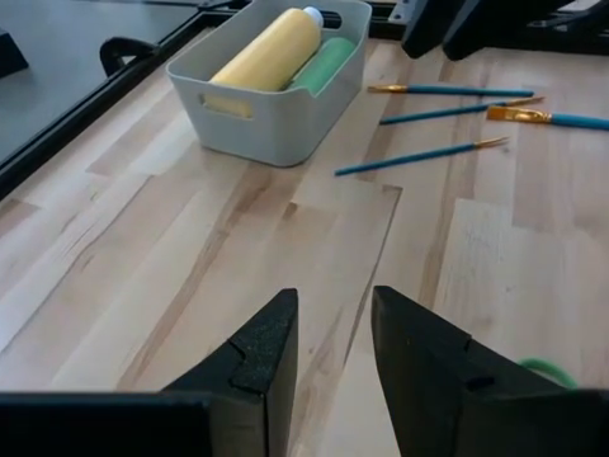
1. How far should I advance the hand so its fingertips are level with the thin blue brush @ (454, 150) (inches)?
about 11.3 in
2. If the end effector should aim straight at the yellow bottle @ (265, 64), what in-plane move is needed (inches)?
left: 1.6 in and up: 2.8 in
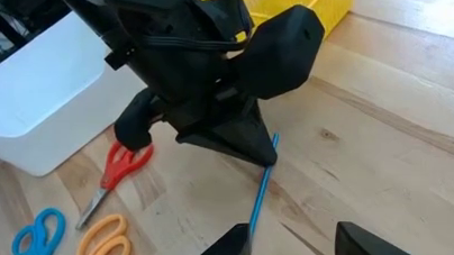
3. How far should I advance the hand so its fingertips are level with the thin teal stick (inches)?
about 9.2 in
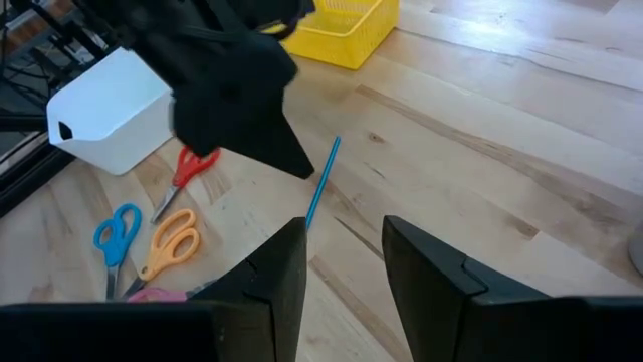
4. How far should I advance the hand so its fingertips are level with the yellow basket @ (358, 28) (inches)?
about 10.7 in
